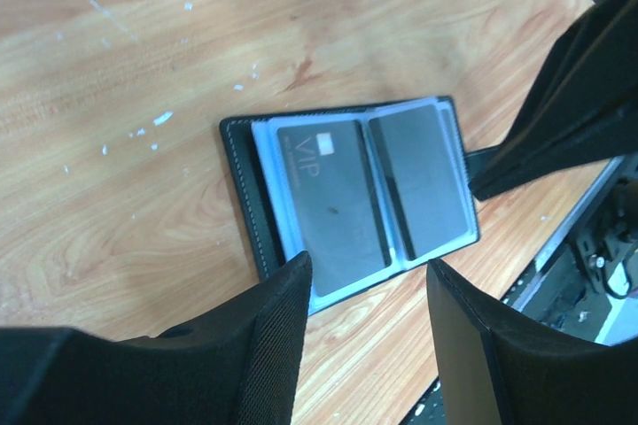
**Question:** Return the name of the smaller real object: the grey credit card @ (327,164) or the card holder @ (350,173).
**Answer:** grey credit card

**Question:** The card holder @ (350,173) needs to end up where the grey credit card @ (327,164) is; how far left/right, up/down and forward/back should it go by the camera's axes? [centimeters]
**Answer:** left by 1.1 / up by 0.4 / back by 0.9

